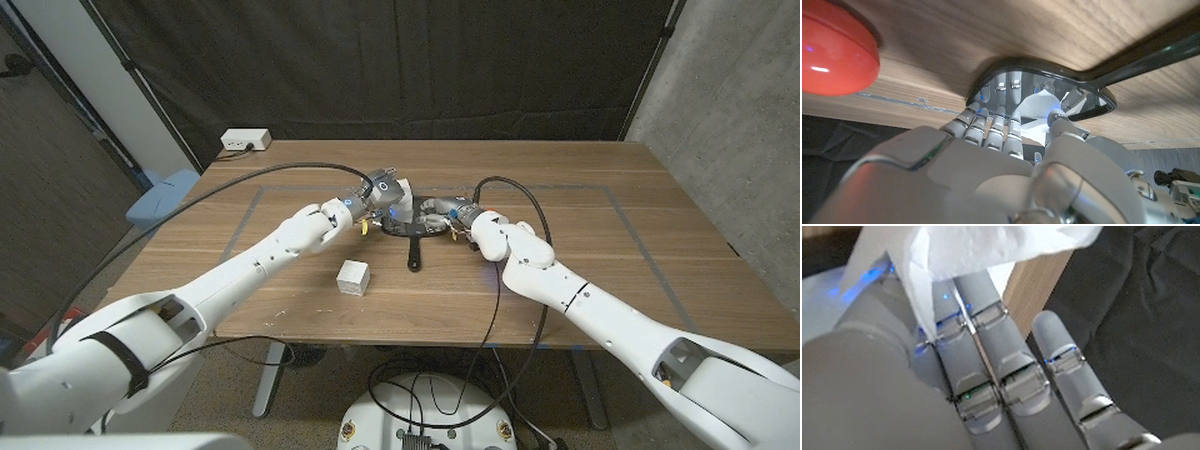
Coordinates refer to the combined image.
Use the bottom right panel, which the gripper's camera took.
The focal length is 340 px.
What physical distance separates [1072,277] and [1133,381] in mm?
158

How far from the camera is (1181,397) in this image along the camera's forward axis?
0.471 m

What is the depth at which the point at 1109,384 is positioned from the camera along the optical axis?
0.512 metres

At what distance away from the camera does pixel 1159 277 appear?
43.6 cm

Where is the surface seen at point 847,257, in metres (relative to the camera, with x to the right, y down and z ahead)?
(-0.050, -0.023, 0.111)

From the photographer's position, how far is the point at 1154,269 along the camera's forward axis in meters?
0.436

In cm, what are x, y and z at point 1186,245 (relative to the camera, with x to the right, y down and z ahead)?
(19.8, -8.7, 41.3)

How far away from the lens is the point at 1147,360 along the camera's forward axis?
476 millimetres

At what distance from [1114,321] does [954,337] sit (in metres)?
0.403

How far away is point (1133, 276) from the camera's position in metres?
0.449

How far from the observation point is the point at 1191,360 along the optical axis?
0.450 metres

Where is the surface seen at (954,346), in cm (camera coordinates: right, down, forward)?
(-1.5, 0.3, 11.0)

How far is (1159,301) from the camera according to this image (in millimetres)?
445

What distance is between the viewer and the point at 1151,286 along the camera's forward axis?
44.3cm
